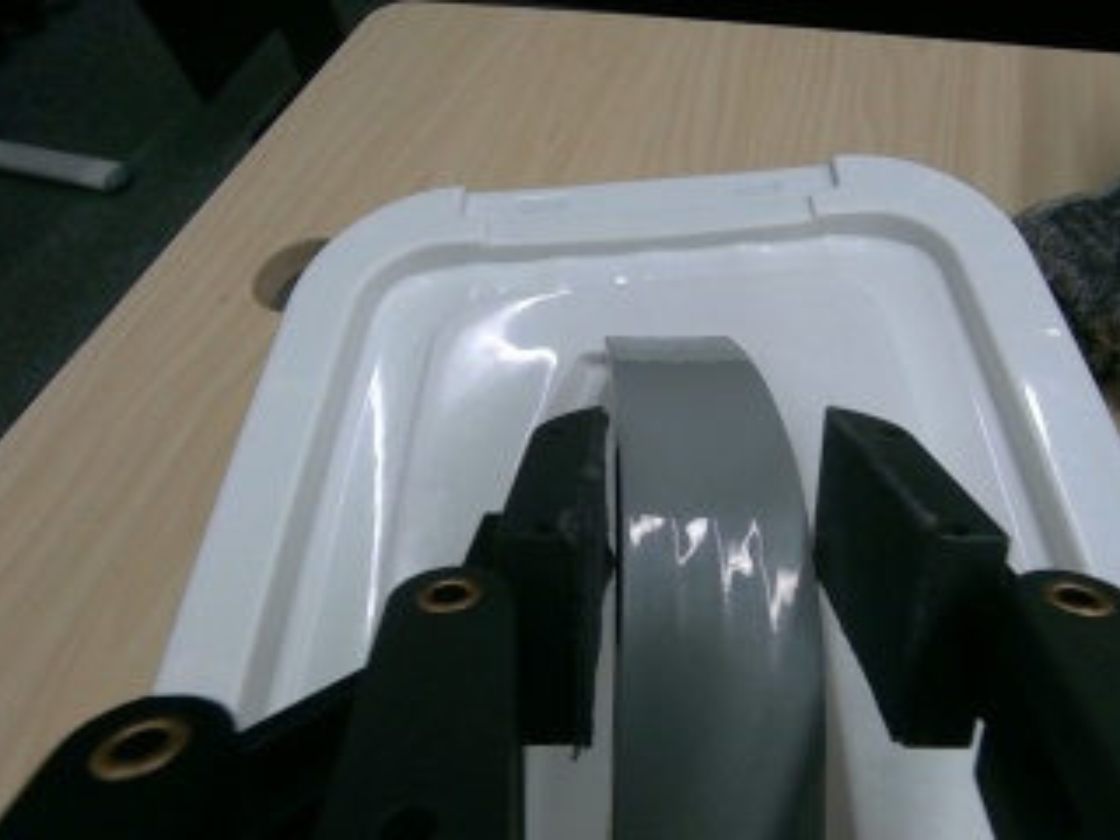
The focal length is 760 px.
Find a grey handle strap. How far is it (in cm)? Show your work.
Position in the image: (712, 526)
Endpoints: (621, 589), (813, 586)
Span in pixels = sqrt((813 - 621)**2 + (589 - 586)**2) = 192 px
Real span ~ 2.2 cm
Depth = focal length * real span / span in pixels = 760 * 2.2 / 192 = 8.7 cm
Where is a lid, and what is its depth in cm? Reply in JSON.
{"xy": [341, 404], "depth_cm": 16.5}
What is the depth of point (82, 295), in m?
1.38
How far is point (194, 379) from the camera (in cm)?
34.1
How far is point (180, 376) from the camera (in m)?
0.34
